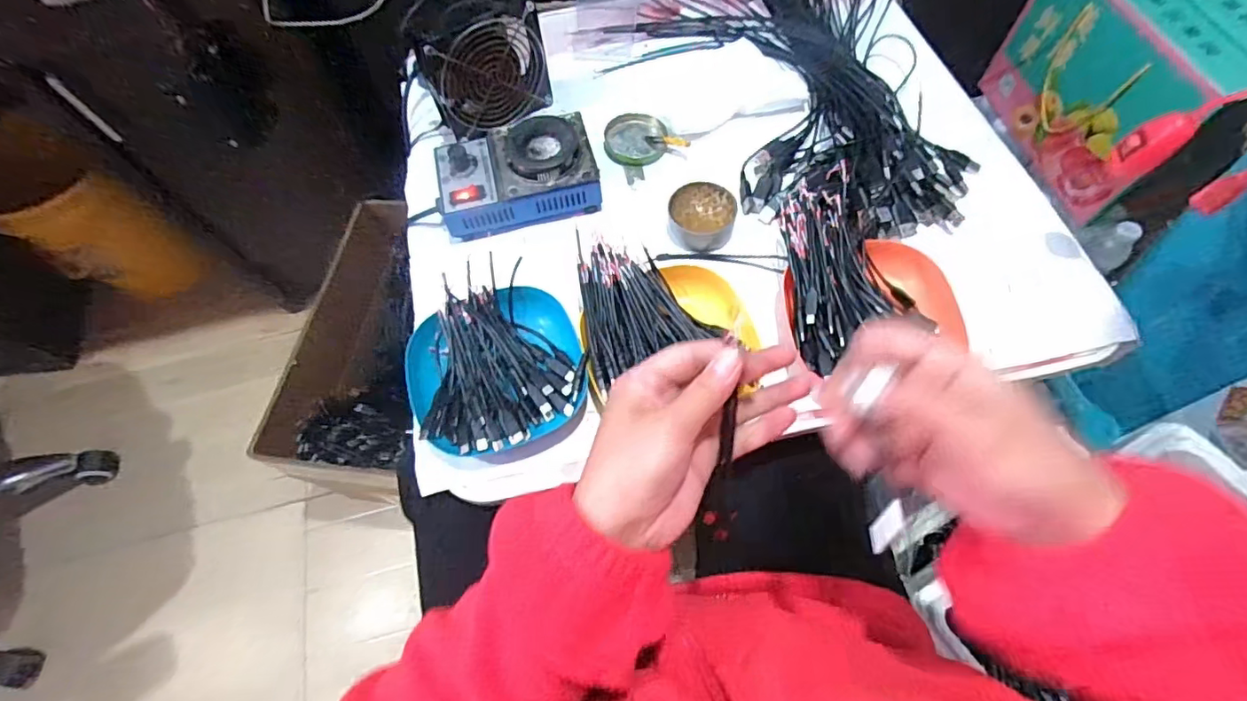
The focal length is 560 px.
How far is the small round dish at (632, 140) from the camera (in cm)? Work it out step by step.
Endpoints: (603, 133), (668, 133)
Actual size: about 6.8 cm
Size in the image = 668 - 603 = 65 px
Distance from the camera = focal length * actual size / size in the image = 560 * 6.8 / 65 = 58.6 cm
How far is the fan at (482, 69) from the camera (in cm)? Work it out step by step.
Endpoints: (414, 64), (547, 64)
Actual size: about 13.4 cm
Size in the image = 547 - 414 = 133 px
Distance from the camera = focal length * actual size / size in the image = 560 * 13.4 / 133 = 56.4 cm
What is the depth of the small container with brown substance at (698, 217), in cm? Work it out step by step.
Endpoints: (702, 181), (702, 253)
Actual size: about 6.7 cm
Size in the image = 253 - 181 = 72 px
Distance from the camera = focal length * actual size / size in the image = 560 * 6.7 / 72 = 52.1 cm
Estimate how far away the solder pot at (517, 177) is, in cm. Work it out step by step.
Endpoints: (437, 204), (597, 166)
Actual size: about 15.8 cm
Size in the image = sqrt((597 - 437)^2 + (204 - 166)^2) = 164 px
Distance from the camera = focal length * actual size / size in the image = 560 * 15.8 / 164 = 54.0 cm
